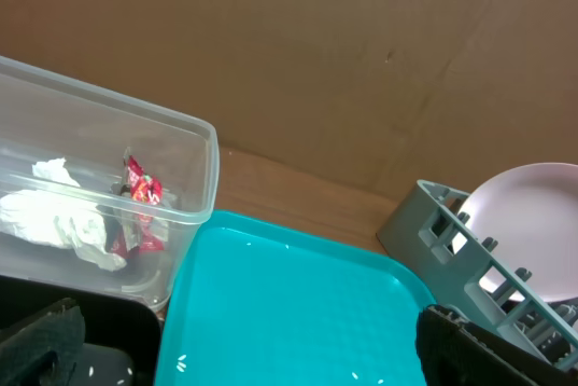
On which side, left or right, of the fingers is the white tissue?
Hmm, left.
What is the projected distance from the fingertips to the white tissue along the approach direction? (Unit: inches)
The white tissue: 6.7 in.
